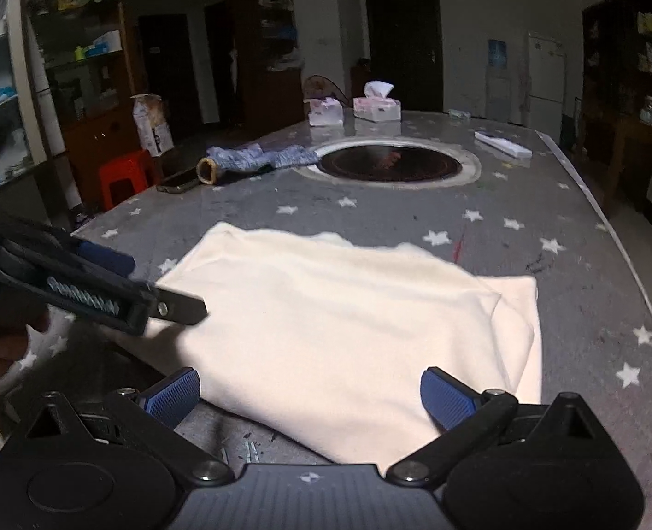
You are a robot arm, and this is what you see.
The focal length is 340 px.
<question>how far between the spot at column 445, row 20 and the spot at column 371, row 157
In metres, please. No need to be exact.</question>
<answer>approx. 4.72 metres</answer>
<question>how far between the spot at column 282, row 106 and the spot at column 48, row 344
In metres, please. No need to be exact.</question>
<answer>approx. 4.19 metres</answer>
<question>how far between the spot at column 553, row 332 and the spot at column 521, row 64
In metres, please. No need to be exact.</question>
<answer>approx. 4.90 metres</answer>
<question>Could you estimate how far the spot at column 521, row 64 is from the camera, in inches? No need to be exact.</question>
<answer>approx. 135 inches</answer>
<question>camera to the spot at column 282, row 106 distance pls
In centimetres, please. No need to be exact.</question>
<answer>approx. 388 centimetres</answer>
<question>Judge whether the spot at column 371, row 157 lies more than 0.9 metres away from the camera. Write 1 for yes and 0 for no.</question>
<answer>0</answer>
